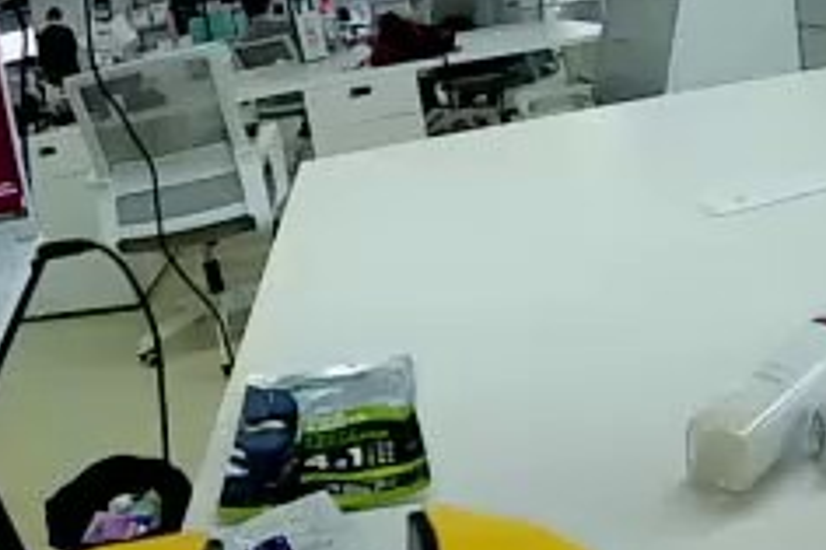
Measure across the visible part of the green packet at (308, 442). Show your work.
True size ≈ 11.4 cm
Edges: (234, 452), (418, 428)
Apparent size = √((418 - 234)² + (452 - 428)²) = 186 px
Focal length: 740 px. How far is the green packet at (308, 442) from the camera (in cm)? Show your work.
Distance from the camera = focal length · true size / apparent size = 740 · 11.4 / 186 = 45.4 cm
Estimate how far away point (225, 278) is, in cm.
268.4
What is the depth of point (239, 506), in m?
0.379
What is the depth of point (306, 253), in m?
0.791
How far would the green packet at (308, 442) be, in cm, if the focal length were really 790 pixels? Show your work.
Distance from the camera = focal length · true size / apparent size = 790 · 11.4 / 186 = 48.4 cm
